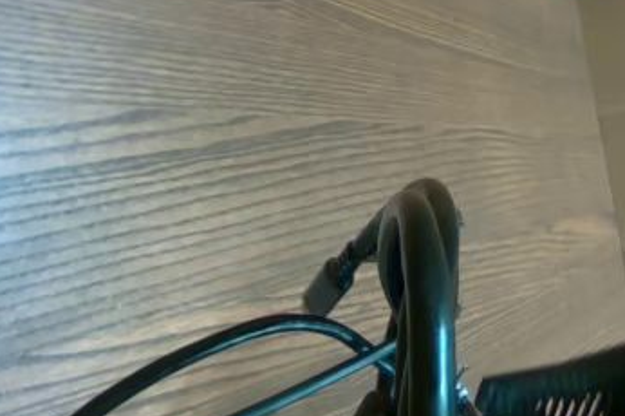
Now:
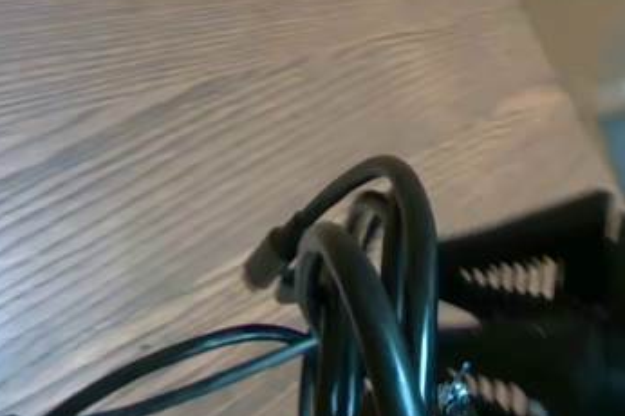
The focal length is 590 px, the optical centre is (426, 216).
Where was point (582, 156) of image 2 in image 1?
[615, 289]
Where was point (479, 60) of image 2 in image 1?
[555, 175]
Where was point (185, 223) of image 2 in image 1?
[287, 237]
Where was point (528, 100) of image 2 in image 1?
[584, 224]
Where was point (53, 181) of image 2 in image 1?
[203, 166]
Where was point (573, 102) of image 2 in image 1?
[620, 239]
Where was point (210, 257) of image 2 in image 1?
[296, 275]
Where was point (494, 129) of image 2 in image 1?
[549, 241]
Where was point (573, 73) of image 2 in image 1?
out of view
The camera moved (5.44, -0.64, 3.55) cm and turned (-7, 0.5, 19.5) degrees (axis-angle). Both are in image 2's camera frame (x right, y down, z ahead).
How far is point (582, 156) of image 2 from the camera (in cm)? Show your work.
Same point in image 1: (615, 289)
Lens distortion: small
Corrected for the turn = (615, 289) rotated by (7, -0.5, -19.5) degrees = (611, 152)
Disparity in x = 611 - 582 = 29 px
Pixels from centre = 611 - 426 = 185 px
Depth = (focal length × move right - pixels from centre × move ahead) / disparity = (590 × 5.44 - 185 × 3.55) / 29 = (3209.6 - 656.75) / 29 = 2552.85 / 29 = 88.0 cm
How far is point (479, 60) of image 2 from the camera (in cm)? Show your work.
Same point in image 1: (555, 175)
Lens distortion: small
Corrected for the turn = (555, 175) rotated by (7, -0.5, -19.5) degrees = (519, 62)
Disparity in x = 519 - 479 = 40 px
Pixels from centre = 519 - 426 = 93 px
Depth = (focal length × move right - pixels from centre × move ahead) / disparity = (590 × 5.44 - 93 × 3.55) / 40 = (3209.6 - 330.15) / 40 = 2879.45 / 40 = 72.0 cm
